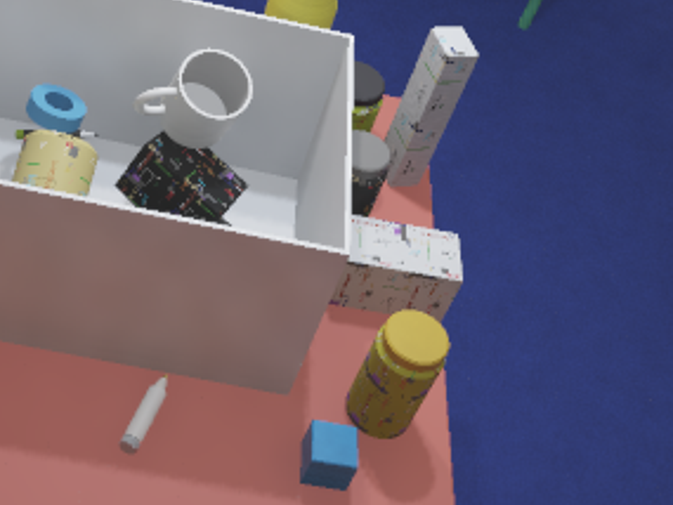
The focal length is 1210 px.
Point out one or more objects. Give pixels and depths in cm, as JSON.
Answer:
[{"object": "box", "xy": [180, 180], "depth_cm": 119.4}]

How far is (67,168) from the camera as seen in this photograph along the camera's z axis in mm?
1117

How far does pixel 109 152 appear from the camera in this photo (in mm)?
1341

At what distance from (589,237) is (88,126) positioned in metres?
1.414

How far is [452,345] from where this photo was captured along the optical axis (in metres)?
2.220

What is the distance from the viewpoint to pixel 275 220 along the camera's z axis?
1.343m

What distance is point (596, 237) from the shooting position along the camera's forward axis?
2.511m

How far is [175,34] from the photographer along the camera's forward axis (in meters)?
1.236

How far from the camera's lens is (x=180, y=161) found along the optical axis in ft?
3.959

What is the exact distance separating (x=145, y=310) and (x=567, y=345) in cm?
133.9

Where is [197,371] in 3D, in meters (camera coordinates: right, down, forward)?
(-0.135, 0.115, 1.176)

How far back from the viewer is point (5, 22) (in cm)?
122.7

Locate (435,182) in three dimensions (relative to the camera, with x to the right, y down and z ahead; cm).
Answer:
(20.2, -14.3, 248.6)
